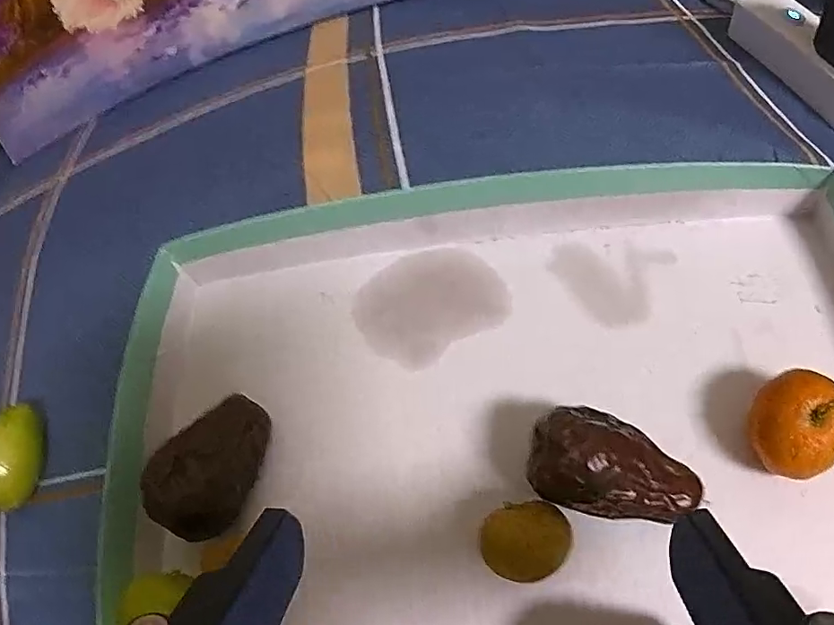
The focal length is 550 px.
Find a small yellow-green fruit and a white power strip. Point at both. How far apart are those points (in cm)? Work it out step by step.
Small yellow-green fruit: pixel (526, 541), depth ≈ 14.9 cm
White power strip: pixel (811, 64), depth ≈ 22.8 cm
Difference across the image ≈ 27.4 cm
Depth difference = 22.8 - 14.9 = 7.9 cm
Straight-line distance = √(difference across the image² + depth difference²) = √(27.4² + 7.9²) = 28.5 cm
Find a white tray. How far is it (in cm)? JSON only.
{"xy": [486, 185], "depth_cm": 19.8}
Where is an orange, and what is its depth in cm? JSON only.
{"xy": [800, 422], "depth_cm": 14.7}
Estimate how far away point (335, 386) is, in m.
0.20
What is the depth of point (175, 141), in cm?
27.8
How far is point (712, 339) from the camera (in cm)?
19.1
